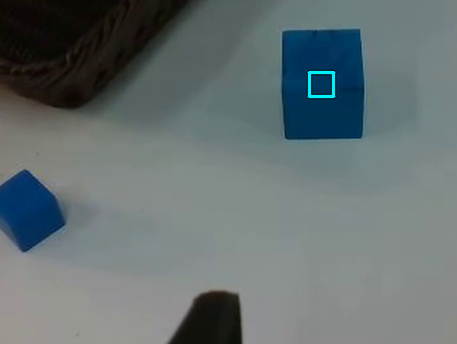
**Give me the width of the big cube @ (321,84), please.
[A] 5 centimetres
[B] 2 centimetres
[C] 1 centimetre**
[A]

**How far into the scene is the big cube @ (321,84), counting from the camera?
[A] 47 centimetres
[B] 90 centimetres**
[A]

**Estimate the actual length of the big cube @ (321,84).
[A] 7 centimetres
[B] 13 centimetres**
[A]

